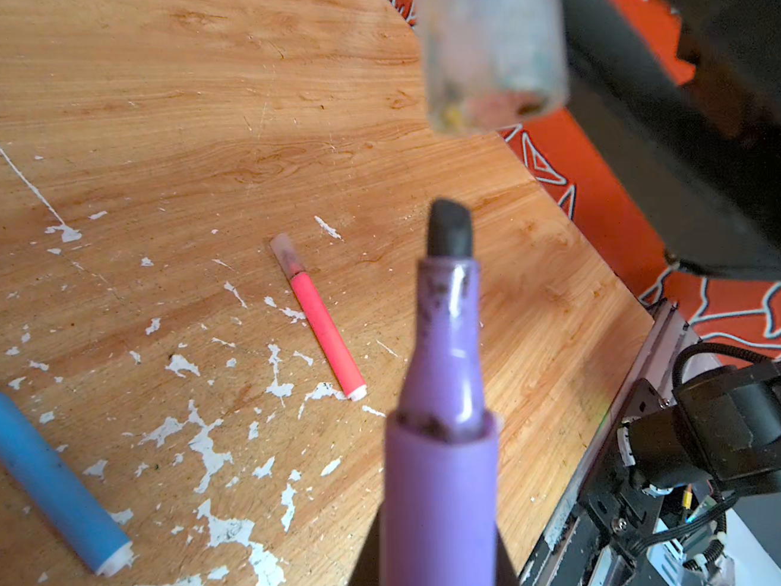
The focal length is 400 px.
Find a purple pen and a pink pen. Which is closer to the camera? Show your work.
Purple pen: at (440, 448), depth ≈ 4.7 cm
Pink pen: at (349, 376), depth ≈ 28.3 cm
Comparison: 4.7 < 28.3
Closer: purple pen
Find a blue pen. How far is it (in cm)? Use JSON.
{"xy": [91, 532], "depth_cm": 18.1}
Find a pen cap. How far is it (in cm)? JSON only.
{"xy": [281, 245], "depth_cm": 31.1}
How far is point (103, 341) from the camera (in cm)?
23.0
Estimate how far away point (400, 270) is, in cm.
37.5
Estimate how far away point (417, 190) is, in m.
0.45
